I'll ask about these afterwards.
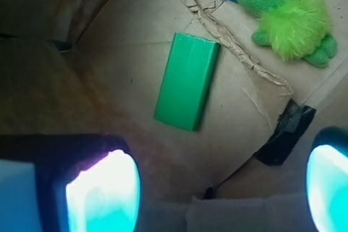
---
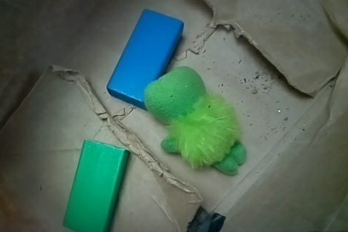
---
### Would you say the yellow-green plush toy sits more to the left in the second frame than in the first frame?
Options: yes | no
yes

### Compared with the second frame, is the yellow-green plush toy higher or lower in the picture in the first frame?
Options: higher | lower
higher

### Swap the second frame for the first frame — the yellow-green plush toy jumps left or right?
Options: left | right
right

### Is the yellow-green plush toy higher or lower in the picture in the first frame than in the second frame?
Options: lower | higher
higher

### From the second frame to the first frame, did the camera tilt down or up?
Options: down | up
down

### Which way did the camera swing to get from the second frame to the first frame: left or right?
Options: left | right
left

